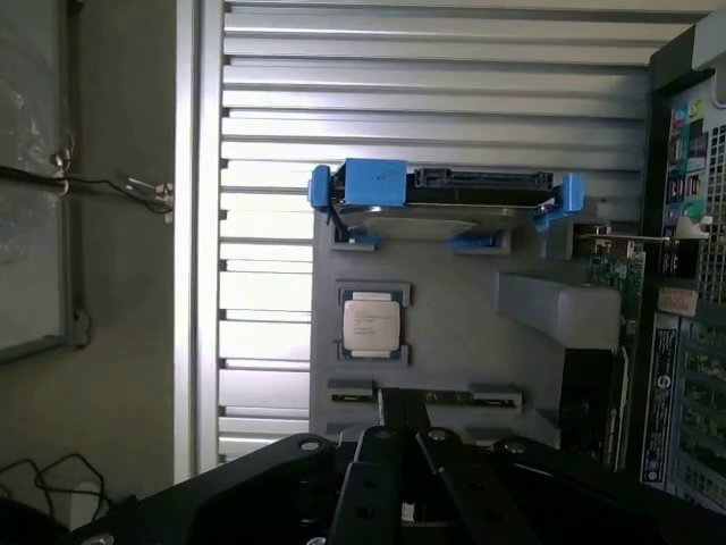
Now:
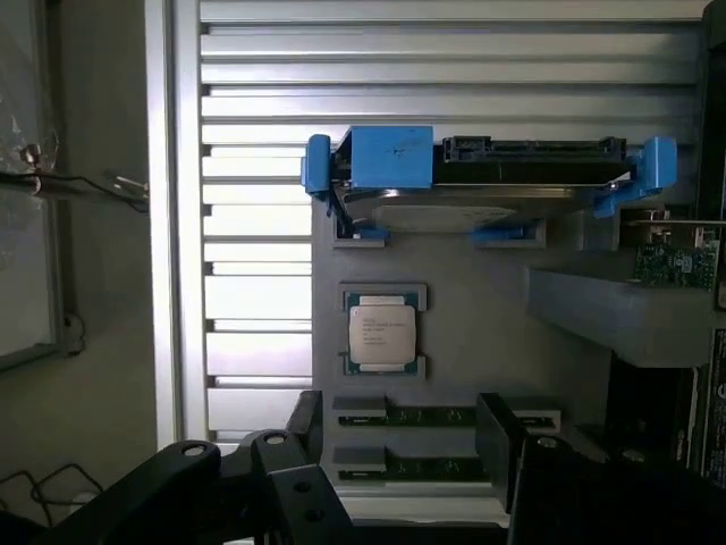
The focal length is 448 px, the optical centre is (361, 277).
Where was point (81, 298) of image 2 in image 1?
[89, 293]
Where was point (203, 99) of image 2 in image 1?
[223, 120]
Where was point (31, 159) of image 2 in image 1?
[60, 163]
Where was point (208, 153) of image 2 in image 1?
[225, 166]
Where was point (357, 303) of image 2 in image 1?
[351, 298]
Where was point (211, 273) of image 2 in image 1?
[225, 269]
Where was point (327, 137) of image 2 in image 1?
[327, 167]
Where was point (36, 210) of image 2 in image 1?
[51, 208]
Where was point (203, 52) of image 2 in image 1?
[225, 80]
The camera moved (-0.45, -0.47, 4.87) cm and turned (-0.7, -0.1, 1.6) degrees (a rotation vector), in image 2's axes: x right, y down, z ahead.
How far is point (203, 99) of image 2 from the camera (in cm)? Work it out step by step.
Same point in image 1: (223, 120)
Lens distortion: small
Without the rotation = (223, 120) rotated by (0.7, 0.1, -1.6) degrees = (219, 118)
Parallax in y = 118 - 99 = 19 px
Pixels from centre = 118 - 277 = -159 px
Depth = (focal length * move down - pixels from centre * move ahead) / parallax = (448 * (-0.47) - (-159) * 4.87) / 19 = (-210.56 - (-774.33)) / 19 = 563.77 / 19 = 29.7 cm
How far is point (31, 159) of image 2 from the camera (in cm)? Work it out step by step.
Same point in image 1: (60, 163)
Lens distortion: small
Without the rotation = (60, 163) rotated by (0.7, 0.1, -1.6) degrees = (57, 166)
Parallax in x = 57 - 31 = 26 px
Pixels from centre = 57 - 361 = -304 px
Depth = (focal length * move right - pixels from centre * move ahead) / parallax = (448 * (-0.45) - (-304) * 4.87) / 26 = (-201.6 - (-1480.48)) / 26 = 1278.88 / 26 = 49.2 cm
